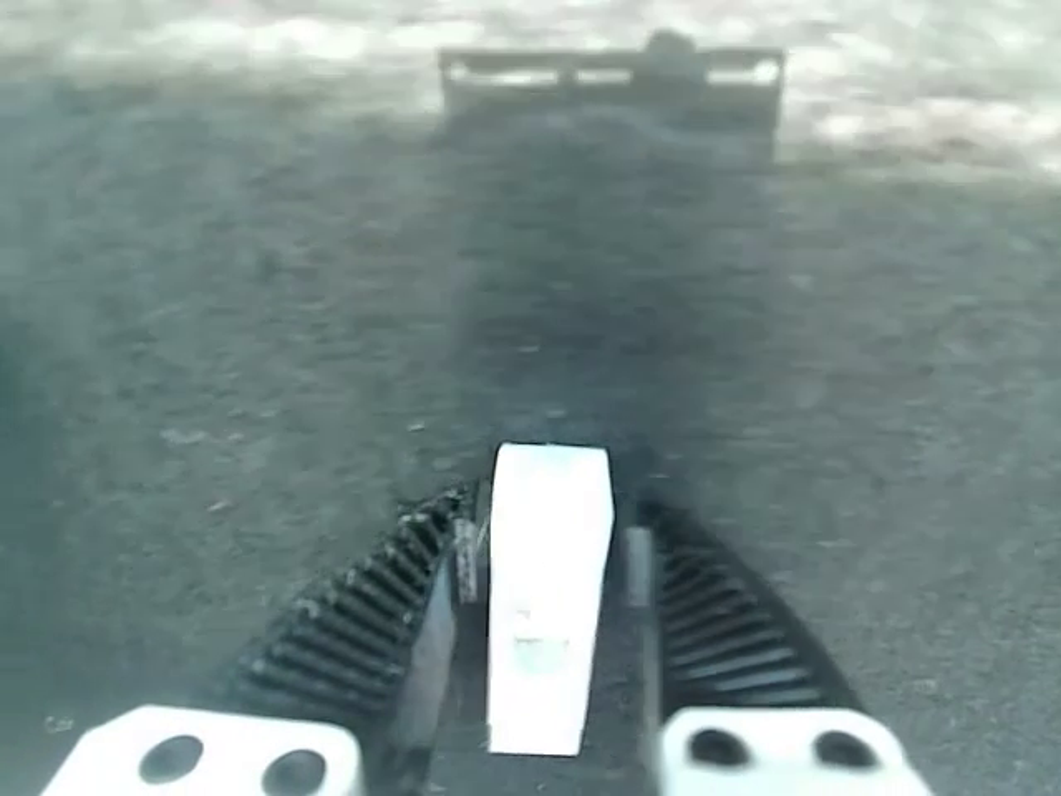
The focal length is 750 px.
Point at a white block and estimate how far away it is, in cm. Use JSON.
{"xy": [541, 612], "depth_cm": 11.4}
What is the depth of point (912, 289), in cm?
9.7
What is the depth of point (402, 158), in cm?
8.9
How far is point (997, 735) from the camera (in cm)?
15.3
